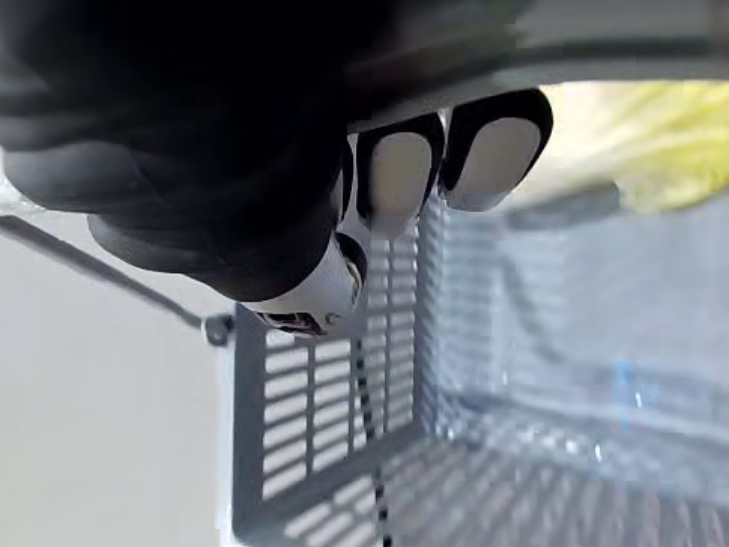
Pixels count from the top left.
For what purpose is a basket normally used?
A basket is normally used for holding or carrying items.
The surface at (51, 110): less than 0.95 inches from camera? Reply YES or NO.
NO
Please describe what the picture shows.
The picture shows a close view of a black gripper with white-tipped fingers above a grey slatted basket, with a pale yellow-green leafy item at the upper right.
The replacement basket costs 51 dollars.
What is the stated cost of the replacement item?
The stated cost is 51 dollars.
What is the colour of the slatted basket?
Grey.
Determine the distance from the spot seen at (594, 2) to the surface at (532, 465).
11.9 inches
